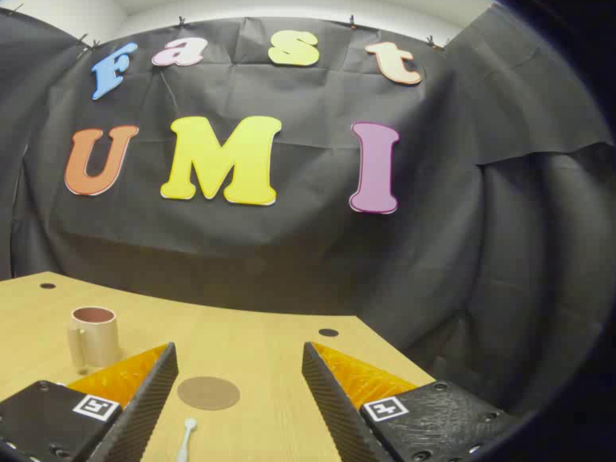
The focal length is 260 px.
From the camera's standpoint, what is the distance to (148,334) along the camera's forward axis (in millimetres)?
438

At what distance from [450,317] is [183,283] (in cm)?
93.5

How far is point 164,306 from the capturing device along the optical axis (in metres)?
0.637

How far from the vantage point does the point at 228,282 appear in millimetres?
727

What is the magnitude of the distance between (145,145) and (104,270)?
0.529m

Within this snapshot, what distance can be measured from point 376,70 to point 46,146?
4.587 ft

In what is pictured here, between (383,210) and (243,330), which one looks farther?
(383,210)

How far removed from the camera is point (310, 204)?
727 mm

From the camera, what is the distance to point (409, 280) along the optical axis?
769 millimetres

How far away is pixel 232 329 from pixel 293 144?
61.5 cm

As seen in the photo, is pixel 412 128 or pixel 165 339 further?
pixel 412 128

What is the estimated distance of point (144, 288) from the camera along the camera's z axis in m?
0.690

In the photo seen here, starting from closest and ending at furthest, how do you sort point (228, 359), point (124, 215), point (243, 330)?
point (228, 359) < point (243, 330) < point (124, 215)

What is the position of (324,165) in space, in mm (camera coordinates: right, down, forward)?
(54, -215, 730)

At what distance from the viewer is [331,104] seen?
753mm

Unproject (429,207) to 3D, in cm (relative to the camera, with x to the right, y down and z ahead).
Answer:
(39.9, -8.2, 75.8)

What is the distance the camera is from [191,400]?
0.877 feet

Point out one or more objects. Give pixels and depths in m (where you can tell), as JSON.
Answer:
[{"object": "round brown coaster", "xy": [208, 392], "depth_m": 0.300}, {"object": "white toothbrush", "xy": [181, 458]}, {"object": "cup", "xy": [94, 336], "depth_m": 0.246}]
